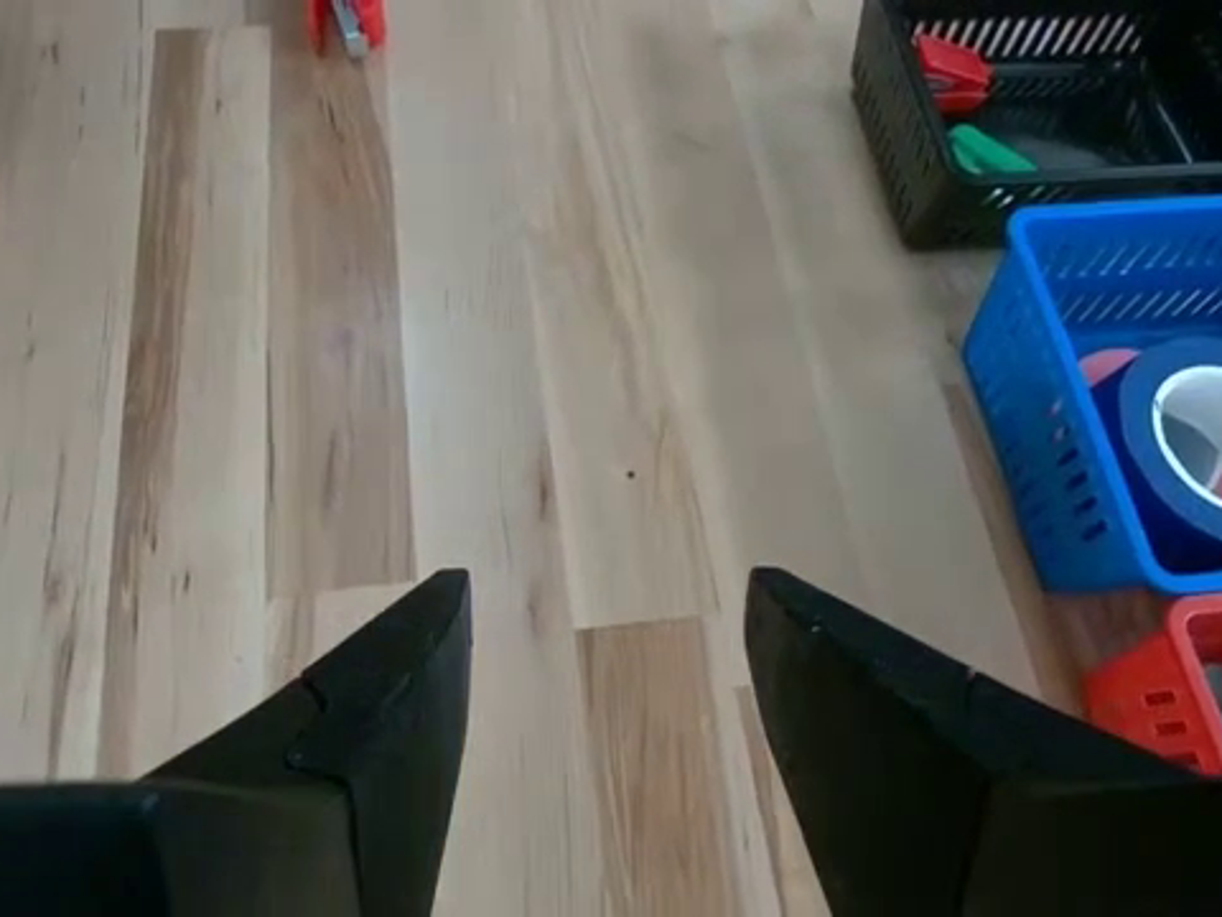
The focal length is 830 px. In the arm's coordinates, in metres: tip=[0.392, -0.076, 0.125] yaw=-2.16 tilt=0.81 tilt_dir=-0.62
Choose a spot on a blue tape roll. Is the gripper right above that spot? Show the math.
Blue tape roll: at (1220, 439)
Where the gripper would land: (566, 737)
Error right in the picture ~ 0.175 m
Error up in the picture ~ 0.071 m
Picture right, in the arm's axes = (cos(yaw), sin(yaw)) = (cos(-2.16), sin(-2.16)) = (-0.556, -0.831)
Picture up, in the arm's axes = (-sin(yaw), cos(yaw)) = (0.831, -0.556)
Move = error right * picture right + error up * picture up = 0.175 * (-0.556, -0.831) + 0.071 * (0.831, -0.556) = (-0.038, -0.185) m
Goal = tip + move = (0.392, -0.076) + (-0.038, -0.185) = (0.354, -0.261) m
Length of the move = sqrt((-0.038)**2 + (-0.185)**2) = 0.189 m
Lined up (within 0.02 m)? 0.189 >= 0.02, so no
